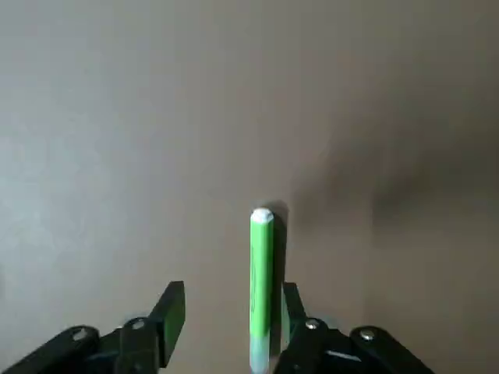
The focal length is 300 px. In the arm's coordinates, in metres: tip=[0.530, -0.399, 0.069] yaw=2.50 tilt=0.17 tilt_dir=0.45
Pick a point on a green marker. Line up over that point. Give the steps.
Green marker: at (262, 280)
Spot straight below the gripper: (245, 242)
Gap right in the image ~ 0.012 m
Gap up in the image ~ -0.025 m
Image right, in the arm's axes = (cos(yaw), sin(yaw)) = (cos(2.50), sin(2.50)) = (-0.801, 0.598)
Image up, in the arm's axes = (-sin(yaw), cos(yaw)) = (-0.598, -0.801)
Move = gap right * image right + gap up * image up = 0.012 * (-0.801, 0.598) + (-0.025) * (-0.598, -0.801) = (0.005, 0.027) m
Target = tip + move = (0.530, -0.399) + (0.005, 0.027) = (0.535, -0.372) m
Distance to move = sqrt(0.005**2 + 0.027**2) = 0.027 m
Lined up already (within 0.02 m)? 0.027 >= 0.02, so no
